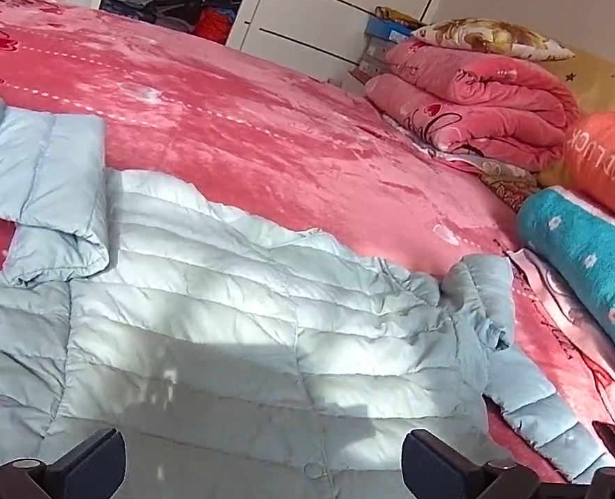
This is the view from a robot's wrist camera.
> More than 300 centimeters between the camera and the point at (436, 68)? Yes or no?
No.
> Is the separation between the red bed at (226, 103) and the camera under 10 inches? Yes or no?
No.
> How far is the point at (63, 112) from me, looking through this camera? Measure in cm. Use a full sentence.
Measured from the camera, the point at (63, 112) is 53.8 centimeters away.
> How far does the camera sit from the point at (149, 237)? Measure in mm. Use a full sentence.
The point at (149, 237) is at a depth of 349 millimeters.
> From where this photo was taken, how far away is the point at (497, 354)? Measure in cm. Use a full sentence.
The point at (497, 354) appears at a camera distance of 47.1 centimeters.
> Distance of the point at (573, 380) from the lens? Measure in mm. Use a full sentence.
The camera sees the point at (573, 380) at a depth of 560 millimeters.
